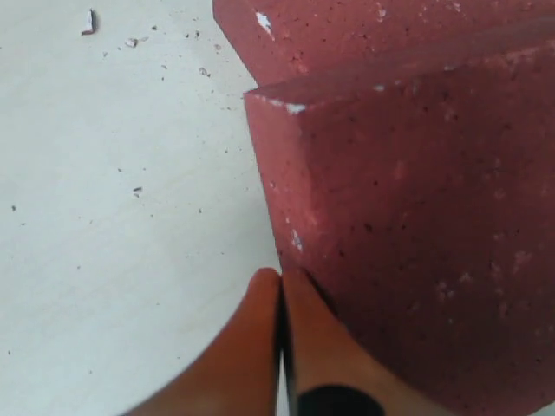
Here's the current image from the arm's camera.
camera depth of the surface at <287, 48>: 16.3 cm
the surface at <310, 276> depth from viewpoint: 10.8 cm
depth reading for the surface at <551, 159>: 10.3 cm
